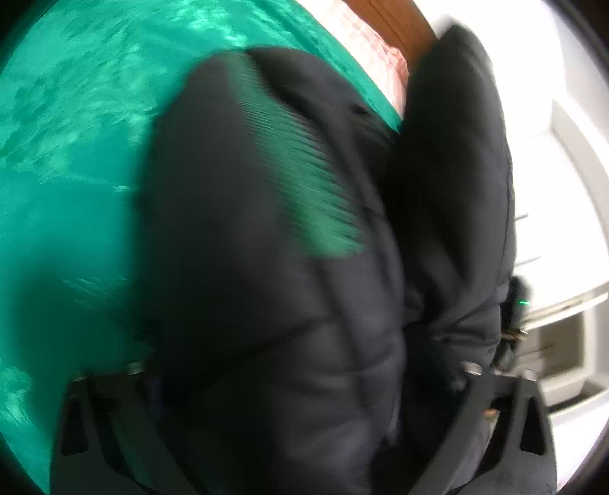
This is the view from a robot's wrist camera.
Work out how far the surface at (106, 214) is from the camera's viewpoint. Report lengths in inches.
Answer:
Looks like 3in.
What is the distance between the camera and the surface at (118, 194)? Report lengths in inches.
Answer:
Around 4in.
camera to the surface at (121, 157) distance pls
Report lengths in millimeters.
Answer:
Its depth is about 97mm.
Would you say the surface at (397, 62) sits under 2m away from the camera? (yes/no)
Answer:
Yes.
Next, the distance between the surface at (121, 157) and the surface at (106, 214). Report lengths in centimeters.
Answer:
Estimated: 4cm.
